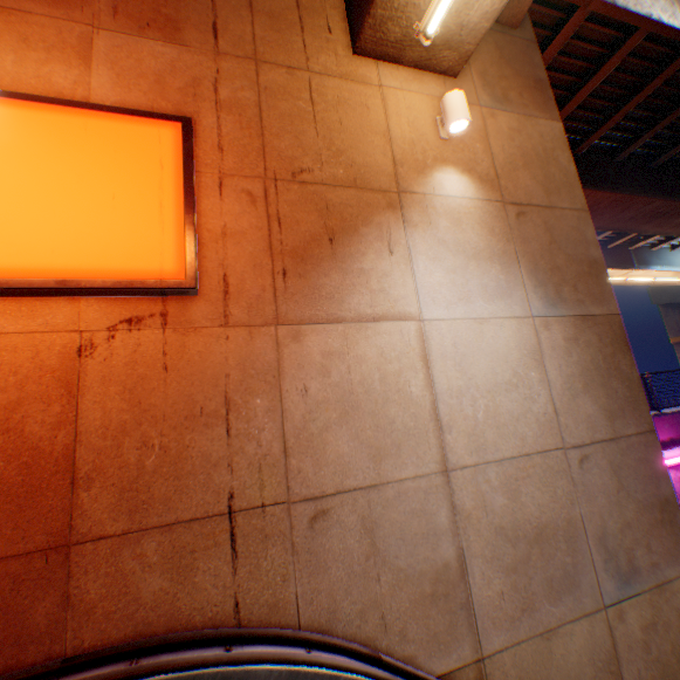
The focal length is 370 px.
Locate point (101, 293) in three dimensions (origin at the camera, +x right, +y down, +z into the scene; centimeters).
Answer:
(-184, -37, 293)

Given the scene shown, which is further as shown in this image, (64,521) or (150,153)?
(150,153)

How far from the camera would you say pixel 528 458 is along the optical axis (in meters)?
3.88

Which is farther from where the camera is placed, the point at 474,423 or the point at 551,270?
the point at 551,270

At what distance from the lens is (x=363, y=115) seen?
4304mm

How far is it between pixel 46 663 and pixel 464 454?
335 centimetres

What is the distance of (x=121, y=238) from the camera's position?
2.97m

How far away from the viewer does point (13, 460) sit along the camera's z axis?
2.61 meters

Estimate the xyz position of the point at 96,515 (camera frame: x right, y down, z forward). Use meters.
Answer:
(-1.69, 1.22, 2.68)

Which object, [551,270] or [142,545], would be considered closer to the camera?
[142,545]

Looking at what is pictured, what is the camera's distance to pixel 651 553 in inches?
161

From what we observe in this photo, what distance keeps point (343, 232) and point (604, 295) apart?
363 centimetres

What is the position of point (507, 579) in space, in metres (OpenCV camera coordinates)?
(1.55, 2.21, 3.50)

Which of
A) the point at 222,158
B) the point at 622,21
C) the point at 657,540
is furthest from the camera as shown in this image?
the point at 622,21

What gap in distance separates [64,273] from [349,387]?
241 centimetres

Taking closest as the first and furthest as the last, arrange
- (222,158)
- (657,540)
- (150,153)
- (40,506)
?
(40,506), (150,153), (222,158), (657,540)

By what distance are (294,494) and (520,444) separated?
2388 mm

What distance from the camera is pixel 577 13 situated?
7166 millimetres

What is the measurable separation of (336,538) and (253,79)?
4.60 m

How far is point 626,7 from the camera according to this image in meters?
7.23

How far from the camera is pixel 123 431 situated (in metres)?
2.85

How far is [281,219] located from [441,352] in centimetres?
211

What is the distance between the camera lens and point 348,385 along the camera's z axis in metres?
3.47
